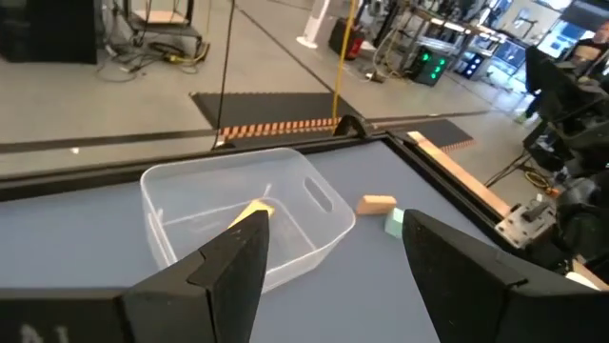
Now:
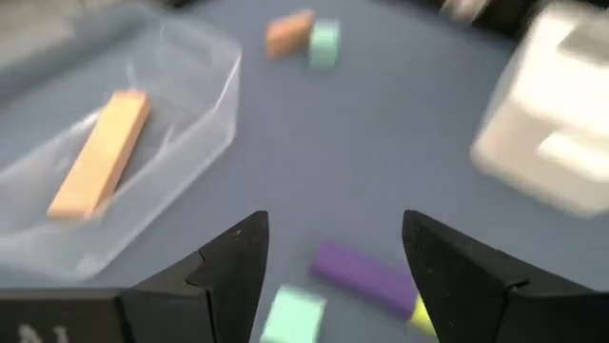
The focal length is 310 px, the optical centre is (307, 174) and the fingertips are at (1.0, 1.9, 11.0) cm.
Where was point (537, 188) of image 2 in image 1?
out of view
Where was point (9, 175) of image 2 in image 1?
[172, 223]
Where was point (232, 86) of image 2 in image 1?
[342, 236]
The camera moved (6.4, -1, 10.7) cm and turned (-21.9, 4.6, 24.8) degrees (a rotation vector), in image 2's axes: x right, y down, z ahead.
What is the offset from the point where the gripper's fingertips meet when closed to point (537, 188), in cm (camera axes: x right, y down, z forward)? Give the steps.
In image 1: out of view, so can't triangulate
Estimated depth ≈ 27.7 cm
Right of the camera ≈ 20.9 cm
Down from the camera ≈ 1.2 cm
From the fingertips = (right, down, depth) - fingertips = (20.9, 1.2, 27.7) - (1.0, 1.9, 11.0) = (19.9, -0.7, 16.7) cm
Is that point where the fingertips would close? no
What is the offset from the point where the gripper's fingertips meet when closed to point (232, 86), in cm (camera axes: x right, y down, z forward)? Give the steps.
In image 1: (342, 236)
Lens distortion: small
With the camera's turn undone = (342, 236) rotated by (21.9, -4.6, -24.8) degrees = (315, 105)
Disparity in x = 315 - 232 = 83 px
Pixels from centre = 315 - 307 = 8 px
Depth = (focal length × move right - pixels from centre × move ahead) / disparity = (310 × 6.4 - 8 × 10.7) / 83 = (1984 - 85.6) / 83 = 1898.4 / 83 = 22.9 cm
Right of the camera = (x - centre x) × depth / focal length = (232 - 307) × 22.9 / 310 = -5.5 cm
Down from the camera = (y - centre y) × depth / focal length = (86 - 174) × 22.9 / 310 = -6.5 cm
From the fingertips = (right, down, depth) - fingertips = (-5.5, -6.5, 22.9) - (1.0, 1.9, 11.0) = (-6.5, -8.4, 11.9) cm
Is that point where the fingertips would close? no
